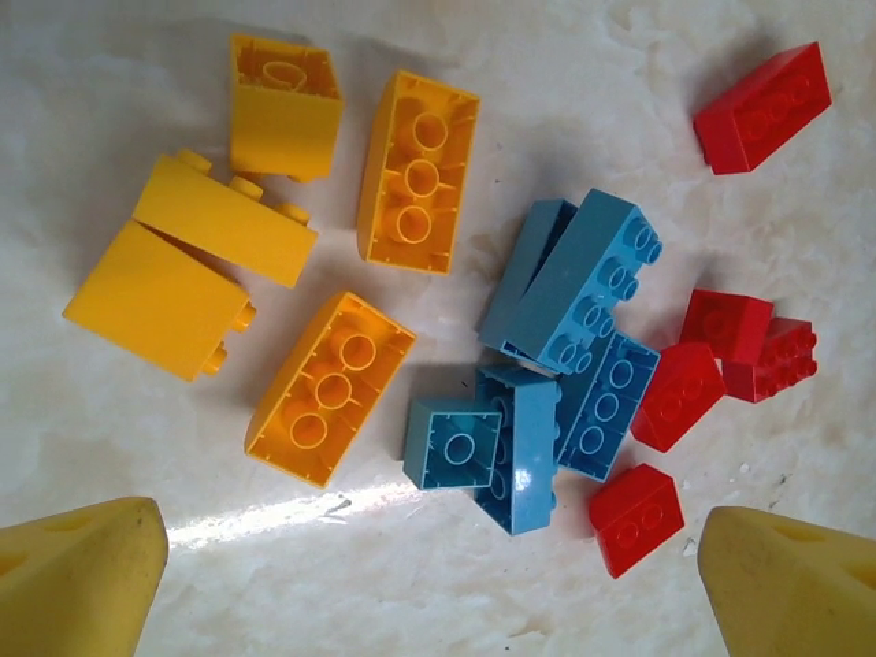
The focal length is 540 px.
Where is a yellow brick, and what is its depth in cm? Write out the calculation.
Position in the image: (151, 300)
Edges: (134, 352), (193, 259)
Apparent span = sqrt((193 - 134)^2 + (352 - 259)^2) = 110 px
Actual span ≈ 3.1 cm
Distance from the camera = focal length * actual span / apparent span = 540 * 3.1 / 110 = 15.2 cm
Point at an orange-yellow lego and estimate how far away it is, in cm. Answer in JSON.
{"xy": [288, 103], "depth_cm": 15.8}
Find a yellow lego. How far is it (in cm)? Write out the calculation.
Position in the image: (348, 355)
Edges: (277, 467), (375, 311)
Apparent span = sqrt((375 - 277)^2 + (467 - 311)^2) = 184 px
Actual span ≈ 6.3 cm
Distance from the camera = focal length * actual span / apparent span = 540 * 6.3 / 184 = 18.5 cm
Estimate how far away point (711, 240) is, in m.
0.276
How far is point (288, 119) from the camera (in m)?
0.162
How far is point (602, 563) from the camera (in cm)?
28.5
